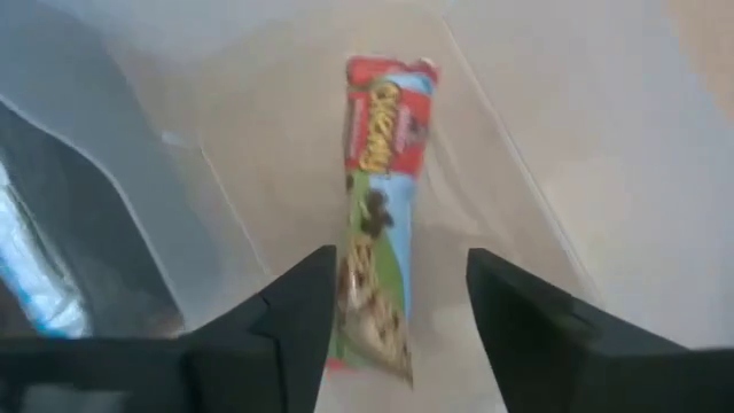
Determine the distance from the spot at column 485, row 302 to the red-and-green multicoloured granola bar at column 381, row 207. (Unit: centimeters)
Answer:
approximately 4.9 cm
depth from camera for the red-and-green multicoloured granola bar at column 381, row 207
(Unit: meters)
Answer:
approximately 0.126 m
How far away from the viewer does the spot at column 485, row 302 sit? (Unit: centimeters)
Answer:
approximately 9.1 cm
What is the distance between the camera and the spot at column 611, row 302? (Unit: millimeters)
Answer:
approximately 151 mm
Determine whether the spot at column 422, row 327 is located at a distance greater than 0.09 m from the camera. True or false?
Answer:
true
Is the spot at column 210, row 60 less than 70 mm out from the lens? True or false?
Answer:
false
